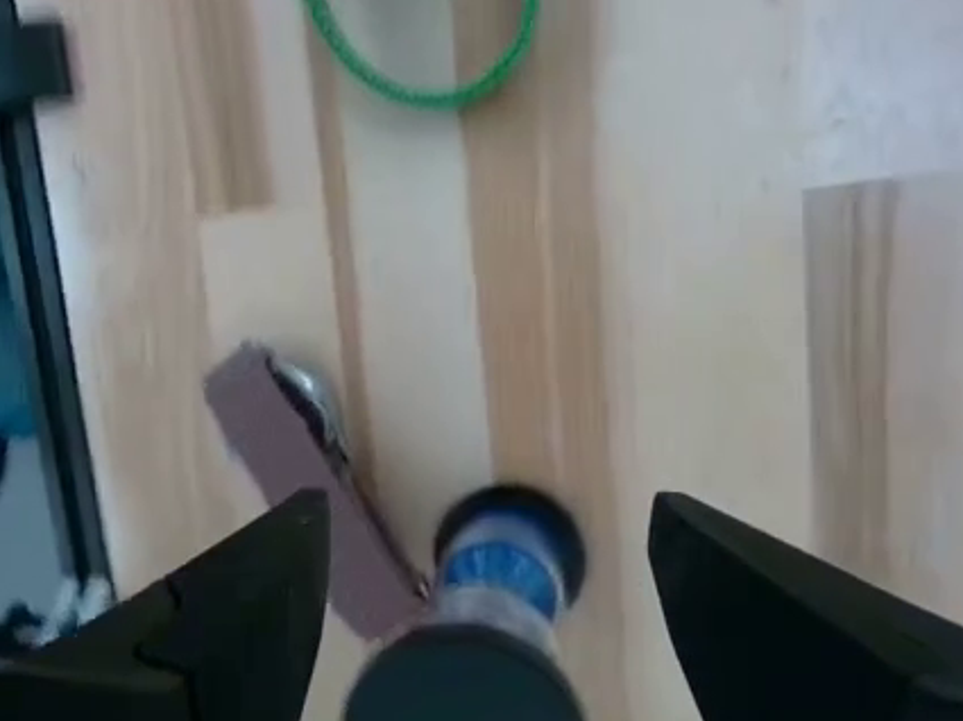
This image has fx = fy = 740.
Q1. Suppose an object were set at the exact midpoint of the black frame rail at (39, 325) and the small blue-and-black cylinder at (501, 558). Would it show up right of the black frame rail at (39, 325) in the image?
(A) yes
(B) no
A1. A

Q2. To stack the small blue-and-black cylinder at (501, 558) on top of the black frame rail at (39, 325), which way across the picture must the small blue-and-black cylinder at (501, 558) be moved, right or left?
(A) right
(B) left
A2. B

